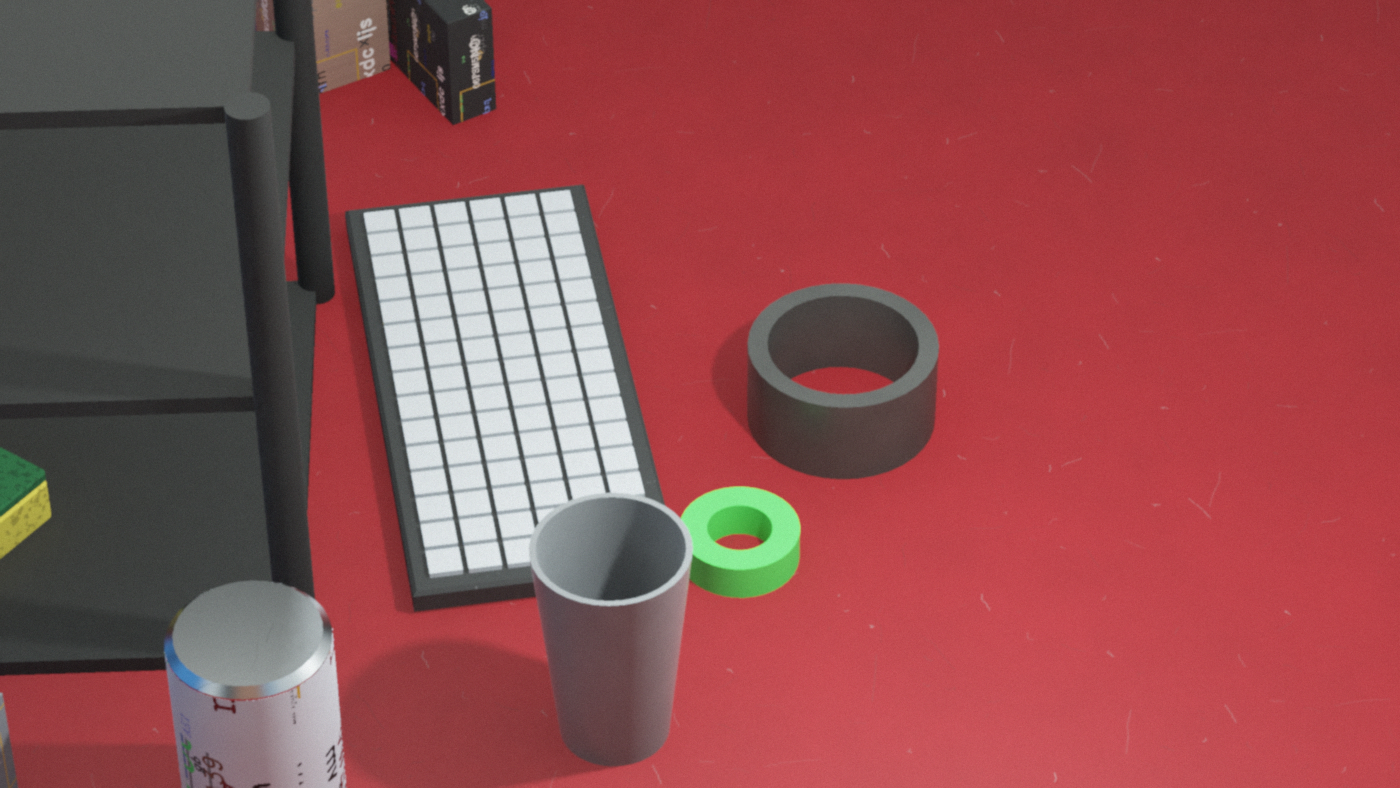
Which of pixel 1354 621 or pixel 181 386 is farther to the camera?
pixel 1354 621

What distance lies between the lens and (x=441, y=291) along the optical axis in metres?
2.057

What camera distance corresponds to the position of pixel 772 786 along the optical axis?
181.5 cm

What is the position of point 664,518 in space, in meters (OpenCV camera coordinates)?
(-0.016, 0.056, 1.788)

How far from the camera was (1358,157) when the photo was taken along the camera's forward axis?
7.115 ft

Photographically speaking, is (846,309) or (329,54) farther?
(329,54)

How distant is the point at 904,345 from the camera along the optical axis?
2004 millimetres

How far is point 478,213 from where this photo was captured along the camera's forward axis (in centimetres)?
210.6

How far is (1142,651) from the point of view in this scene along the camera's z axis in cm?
188.1

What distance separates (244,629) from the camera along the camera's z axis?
1.736 metres

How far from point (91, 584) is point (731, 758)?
326mm

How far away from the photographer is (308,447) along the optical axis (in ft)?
6.488

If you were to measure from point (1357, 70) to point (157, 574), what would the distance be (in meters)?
0.760

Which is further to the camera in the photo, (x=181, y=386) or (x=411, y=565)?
(x=411, y=565)

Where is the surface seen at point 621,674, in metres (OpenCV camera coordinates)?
(-0.035, 0.126, 1.776)

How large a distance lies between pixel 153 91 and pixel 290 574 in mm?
267

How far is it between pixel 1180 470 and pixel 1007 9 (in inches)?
15.73
